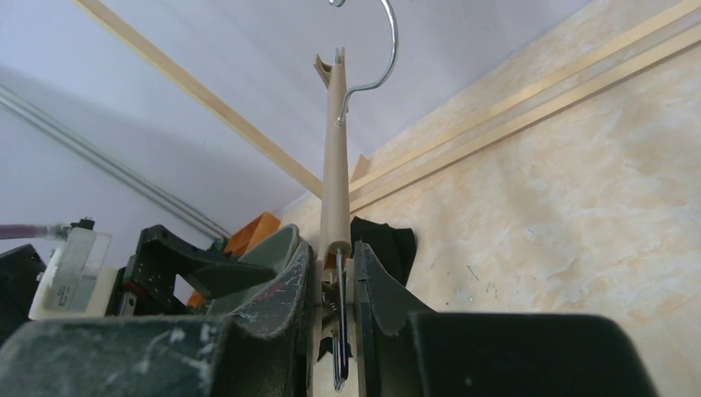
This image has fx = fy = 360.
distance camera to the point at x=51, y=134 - 0.836 m
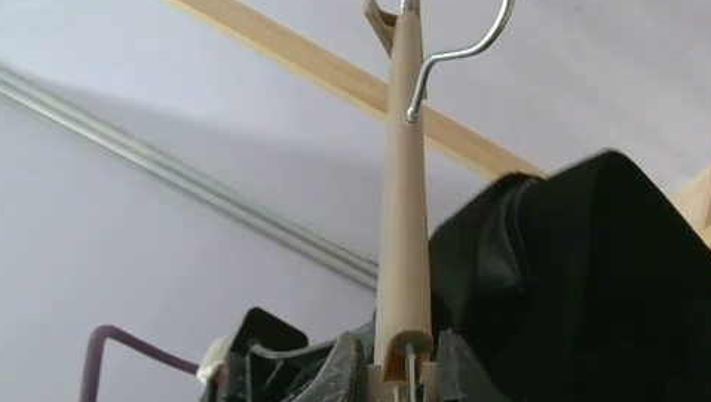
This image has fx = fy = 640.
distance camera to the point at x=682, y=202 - 0.582 m
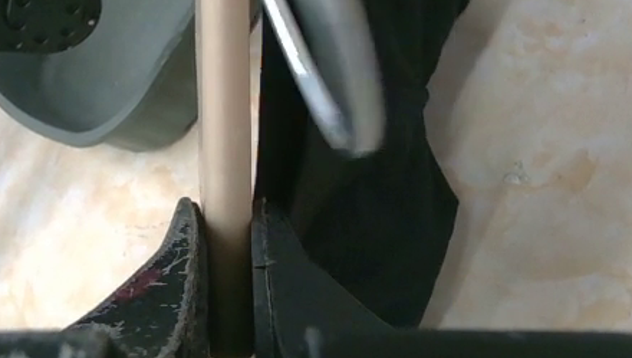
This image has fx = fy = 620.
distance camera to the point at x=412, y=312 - 0.273 m
